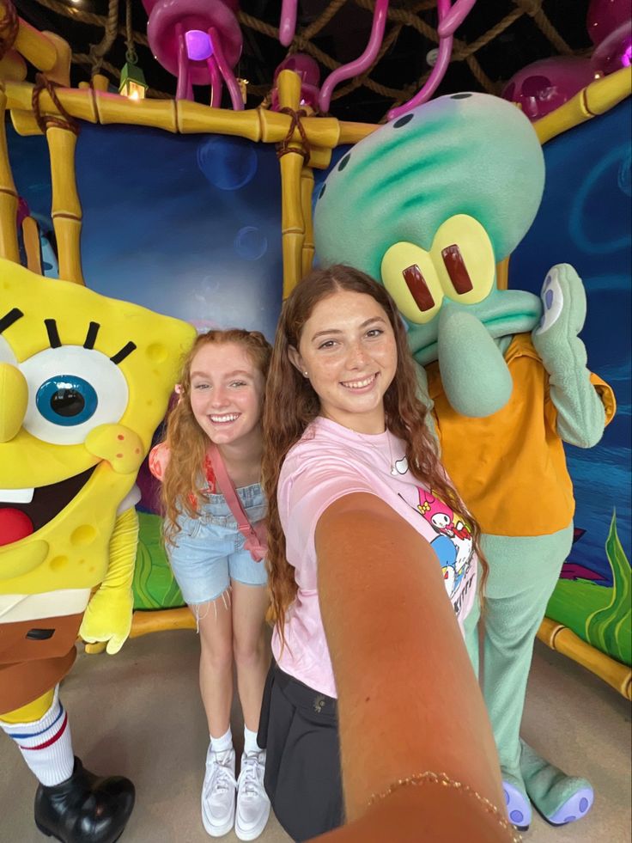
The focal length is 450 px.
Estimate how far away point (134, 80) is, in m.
1.604
